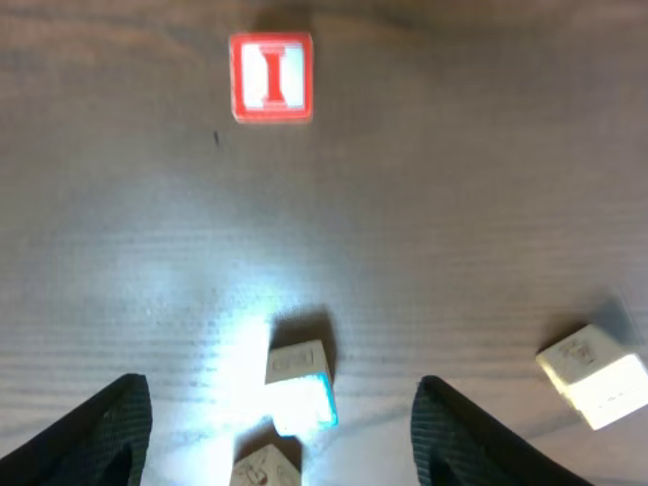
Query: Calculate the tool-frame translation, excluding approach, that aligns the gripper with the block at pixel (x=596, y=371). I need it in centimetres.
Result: right by 14.2, down by 6.4
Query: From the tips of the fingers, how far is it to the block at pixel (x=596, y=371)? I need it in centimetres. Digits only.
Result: 17.4
